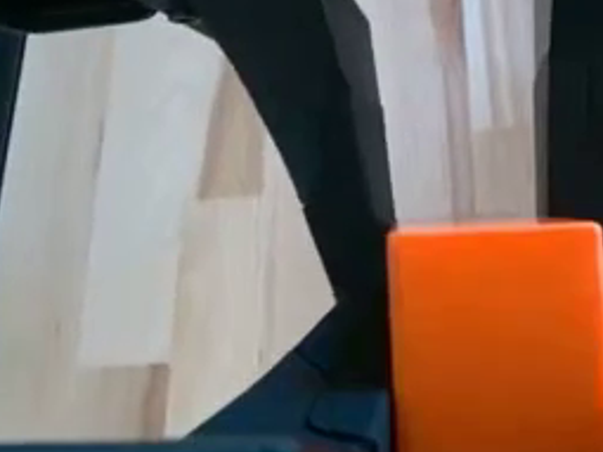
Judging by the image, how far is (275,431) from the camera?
0.208 feet

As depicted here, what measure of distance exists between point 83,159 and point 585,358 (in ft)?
1.10

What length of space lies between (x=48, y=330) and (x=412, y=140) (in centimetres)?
17.9

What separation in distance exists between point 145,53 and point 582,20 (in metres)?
0.32

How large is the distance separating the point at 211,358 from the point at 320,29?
9.71 inches

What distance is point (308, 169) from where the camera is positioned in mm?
107

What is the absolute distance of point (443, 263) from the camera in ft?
0.24

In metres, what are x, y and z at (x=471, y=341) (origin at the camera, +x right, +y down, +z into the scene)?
(0.016, 0.011, 0.073)

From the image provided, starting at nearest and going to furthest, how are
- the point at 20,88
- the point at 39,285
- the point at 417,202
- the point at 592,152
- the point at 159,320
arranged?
1. the point at 592,152
2. the point at 417,202
3. the point at 159,320
4. the point at 39,285
5. the point at 20,88

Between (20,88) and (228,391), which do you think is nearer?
(228,391)

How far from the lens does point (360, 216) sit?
0.11m

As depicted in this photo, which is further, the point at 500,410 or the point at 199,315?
the point at 199,315

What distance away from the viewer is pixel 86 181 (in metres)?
0.38

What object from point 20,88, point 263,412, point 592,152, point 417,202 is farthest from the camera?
point 20,88

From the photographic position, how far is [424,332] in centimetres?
7.4

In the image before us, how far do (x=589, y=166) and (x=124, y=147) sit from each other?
30.0 centimetres

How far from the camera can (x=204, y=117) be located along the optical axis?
1.195 feet

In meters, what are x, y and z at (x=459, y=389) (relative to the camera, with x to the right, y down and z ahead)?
(0.015, 0.015, 0.073)

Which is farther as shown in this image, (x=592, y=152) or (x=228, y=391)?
(x=228, y=391)

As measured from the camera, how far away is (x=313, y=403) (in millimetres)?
67

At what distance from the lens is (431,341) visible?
74 millimetres

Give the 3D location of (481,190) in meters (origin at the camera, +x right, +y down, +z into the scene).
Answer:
(0.075, -0.015, 0.311)
